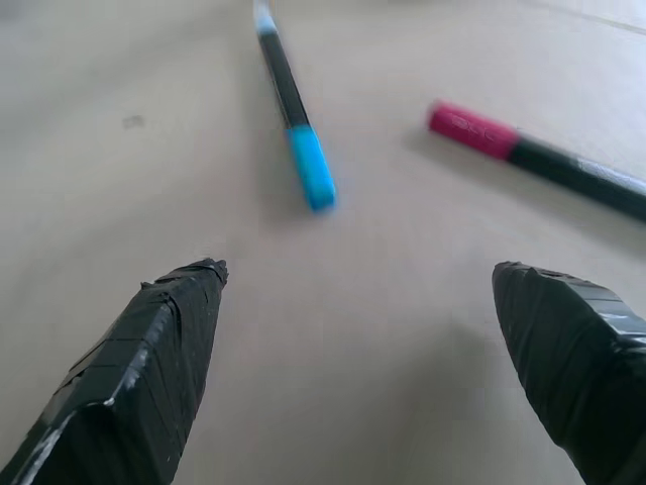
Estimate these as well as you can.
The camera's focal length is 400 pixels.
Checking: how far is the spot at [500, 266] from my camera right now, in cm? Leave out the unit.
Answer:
9.3
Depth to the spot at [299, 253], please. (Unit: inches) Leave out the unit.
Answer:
4.8
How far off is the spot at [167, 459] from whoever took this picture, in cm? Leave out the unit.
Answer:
6.7
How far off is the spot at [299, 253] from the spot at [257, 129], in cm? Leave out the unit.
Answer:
6.2
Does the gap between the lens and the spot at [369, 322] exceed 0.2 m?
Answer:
No.
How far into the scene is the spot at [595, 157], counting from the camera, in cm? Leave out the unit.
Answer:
13.2
